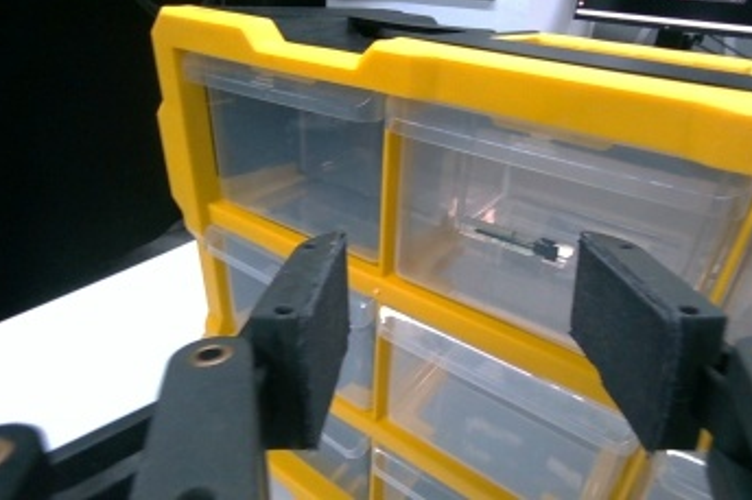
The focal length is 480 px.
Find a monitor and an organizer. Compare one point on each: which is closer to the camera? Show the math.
Monitor: at (726, 5), depth ≈ 132.7 cm
Organizer: at (525, 431), depth ≈ 21.1 cm
Comparison: 21.1 < 132.7
Closer to the camera: organizer
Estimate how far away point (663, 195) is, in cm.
13.2
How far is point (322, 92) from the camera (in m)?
0.186
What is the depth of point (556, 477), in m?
0.210
